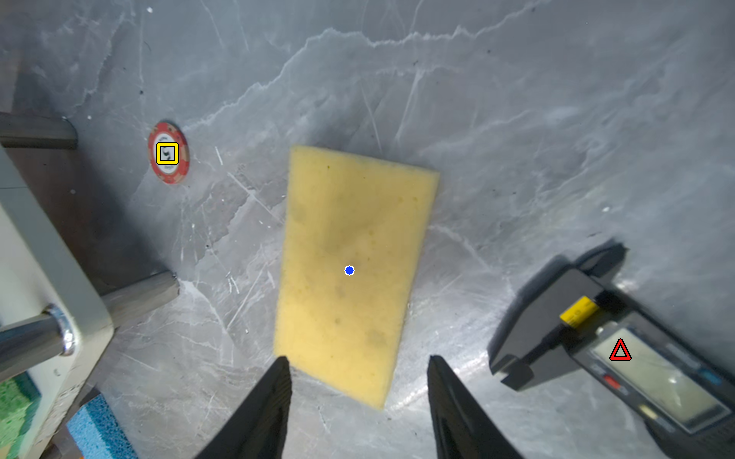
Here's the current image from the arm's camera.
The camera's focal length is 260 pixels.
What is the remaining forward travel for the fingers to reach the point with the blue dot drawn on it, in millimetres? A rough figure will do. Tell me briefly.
About 44 millimeters, forward only.
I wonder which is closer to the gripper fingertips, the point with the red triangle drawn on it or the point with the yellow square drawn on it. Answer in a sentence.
The closer one is the point with the red triangle drawn on it.
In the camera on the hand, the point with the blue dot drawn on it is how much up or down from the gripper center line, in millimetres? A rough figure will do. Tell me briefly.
Target offset 9 millimeters up.
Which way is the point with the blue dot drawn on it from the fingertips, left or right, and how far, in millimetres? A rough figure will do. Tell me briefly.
Should be 3 millimeters left.
